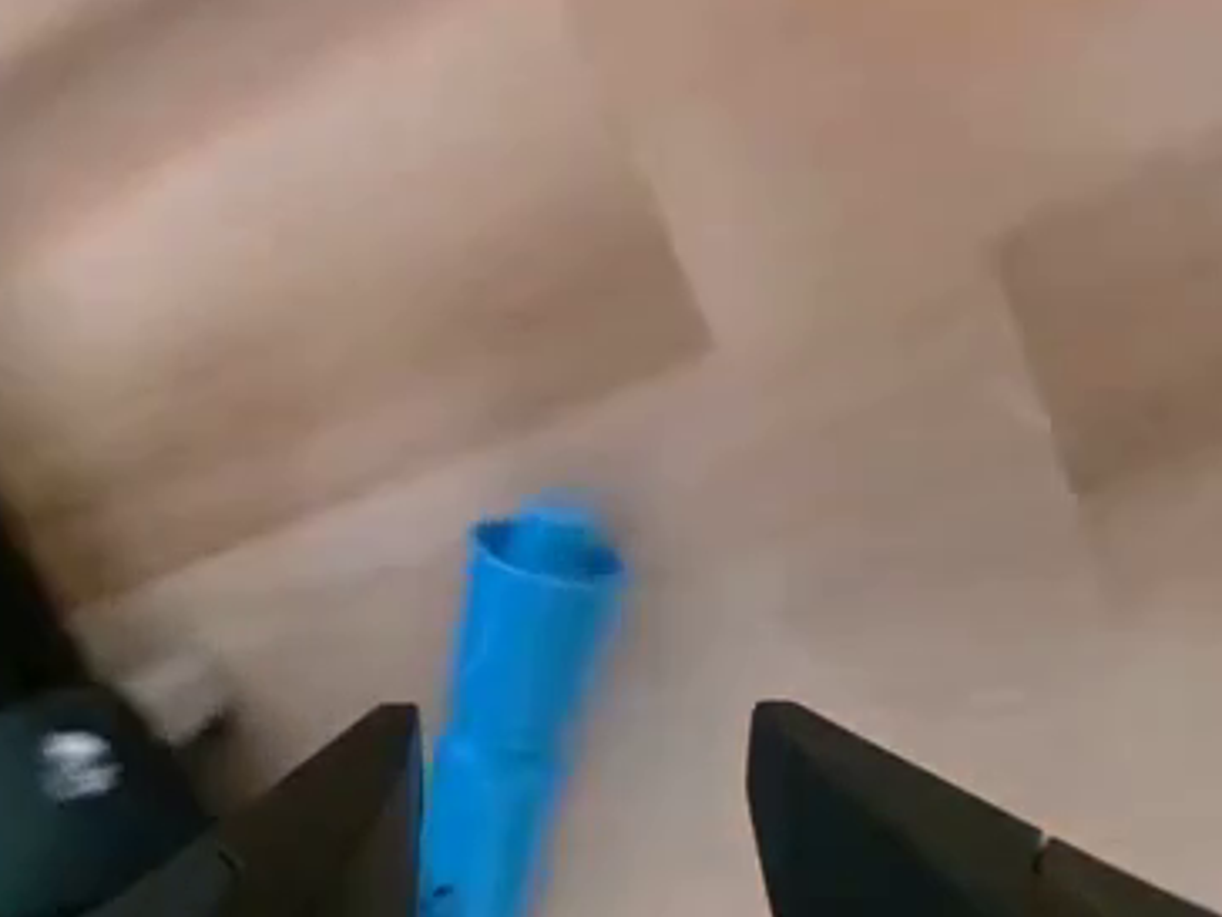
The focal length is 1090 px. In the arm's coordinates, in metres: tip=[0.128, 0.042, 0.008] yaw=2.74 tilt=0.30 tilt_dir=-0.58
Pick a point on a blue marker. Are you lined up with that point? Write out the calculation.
Blue marker: pixel (508, 764)
Going straight down, the gripper lands at: (644, 659)
Offset right in the picture ~ -0.014 m
Offset up in the picture ~ -0.009 m
Picture right, in the arm's axes = (cos(yaw), sin(yaw)) = (cos(2.74), sin(2.74)) = (-0.920, 0.391)
Picture up, in the arm's axes = (-sin(yaw), cos(yaw)) = (-0.391, -0.920)
Move = offset right * picture right + offset up * picture up = -0.014 * (-0.920, 0.391) + (-0.009) * (-0.391, -0.920) = (0.016, 0.003) m
Target = tip + move = (0.128, 0.042) + (0.016, 0.003) = (0.144, 0.045) m
Distance to move = sqrt(0.016**2 + 0.003**2) = 0.016 m
Lined up (within 0.02 m)? 0.016 < 0.02, so yes
